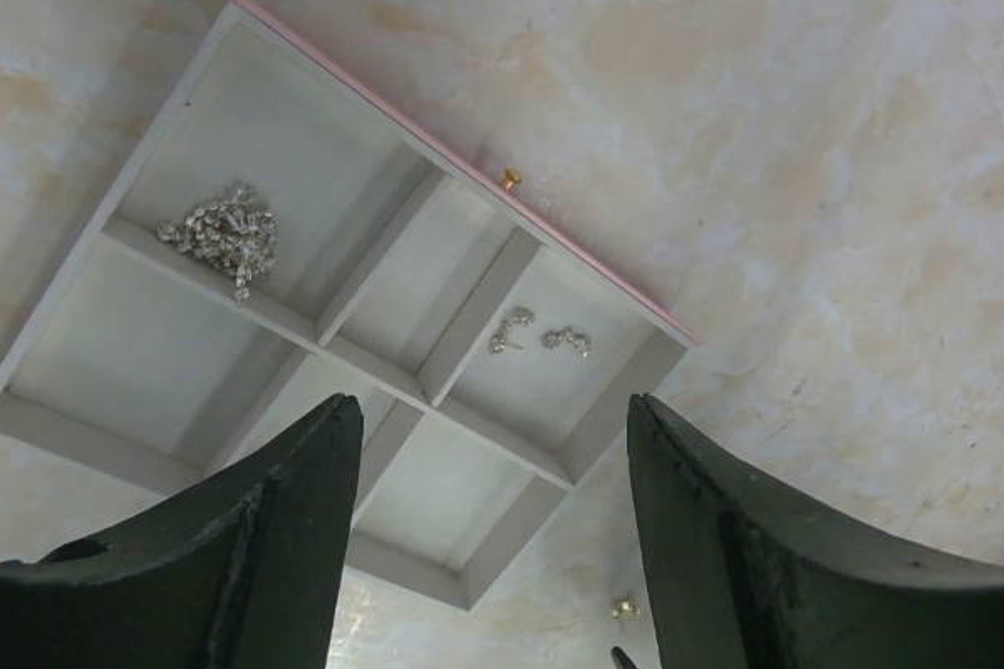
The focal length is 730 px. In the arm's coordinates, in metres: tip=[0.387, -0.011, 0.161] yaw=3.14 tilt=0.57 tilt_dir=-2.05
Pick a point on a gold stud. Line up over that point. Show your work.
Gold stud: pixel (508, 176)
Where the gripper would land: (391, 240)
Gap right in the image ≈ 0.045 m
Gap up in the image ≈ 0.021 m
Image right, in the arm's axes = (cos(yaw), sin(yaw)) = (cos(3.14), sin(3.14)) = (-1.000, 0.002)
Image up, in the arm's axes = (-sin(yaw), cos(yaw)) = (-0.002, -1.000)
Move = gap right × image right + gap up × image up = 0.045 × (-1.000, 0.002) + 0.021 × (-0.002, -1.000) = (-0.045, -0.021) m
Goal = tip + move = (0.387, -0.011) + (-0.045, -0.021) = (0.342, -0.032) m
Length of the move = √((-0.045)² + (-0.021)²) = 0.050 m
Lined up before moving (within 0.02 m)? 0.050 ≥ 0.02, so no
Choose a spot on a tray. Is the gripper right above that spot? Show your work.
Tray: pixel (104, 450)
Where the gripper would land: (391, 240)
Gap right in the image ≈ -0.110 m
Gap up in the image ≈ -0.072 m
Image right, in the arm's axes = (cos(yaw), sin(yaw)) = (cos(3.14), sin(3.14)) = (-1.000, 0.002)
Image up, in the arm's axes = (-sin(yaw), cos(yaw)) = (-0.002, -1.000)
Move = gap right × image right + gap up × image up = -0.110 × (-1.000, 0.002) + (-0.072) × (-0.002, -1.000) = (0.110, 0.072) m
Goal = tip + move = (0.387, -0.011) + (0.110, 0.072) = (0.497, 0.061) m
Length of the move = √(0.110² + 0.072²) = 0.131 m
Lined up (within 0.02 m)? 0.131 ≥ 0.02, so no
